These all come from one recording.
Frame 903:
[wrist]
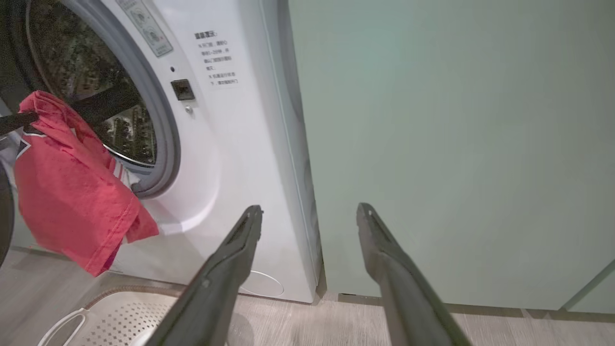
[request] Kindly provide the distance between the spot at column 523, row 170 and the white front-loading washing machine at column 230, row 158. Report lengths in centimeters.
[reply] A string stretched from the spot at column 523, row 170 to the white front-loading washing machine at column 230, row 158 would measure 32.8 cm.
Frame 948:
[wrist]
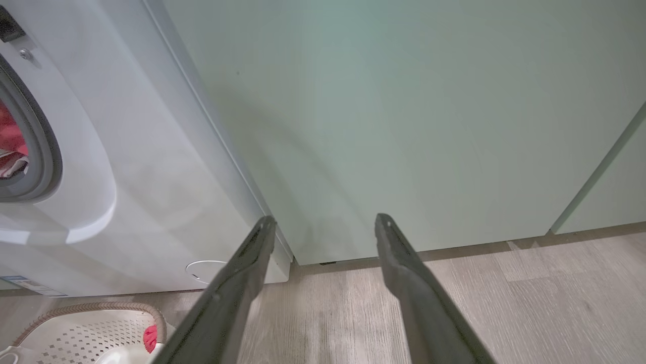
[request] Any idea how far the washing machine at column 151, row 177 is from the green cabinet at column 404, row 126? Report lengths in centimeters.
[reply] Measured point to point, the washing machine at column 151, row 177 and the green cabinet at column 404, row 126 are 26.8 cm apart.
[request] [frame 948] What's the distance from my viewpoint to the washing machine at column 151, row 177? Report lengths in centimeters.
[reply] The washing machine at column 151, row 177 appears at a camera distance of 26.4 cm.
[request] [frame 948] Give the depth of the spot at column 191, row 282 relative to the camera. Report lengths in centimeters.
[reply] The photo places the spot at column 191, row 282 at a depth of 47.3 cm.
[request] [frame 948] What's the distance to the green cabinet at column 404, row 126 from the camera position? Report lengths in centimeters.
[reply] The distance between the lens and the green cabinet at column 404, row 126 is 23.4 cm.
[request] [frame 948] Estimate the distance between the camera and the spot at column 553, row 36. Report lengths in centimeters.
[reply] The spot at column 553, row 36 appears at a camera distance of 17.9 cm.
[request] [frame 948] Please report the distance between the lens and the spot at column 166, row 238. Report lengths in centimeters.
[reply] Relative to the camera, the spot at column 166, row 238 sits at a depth of 35.5 cm.
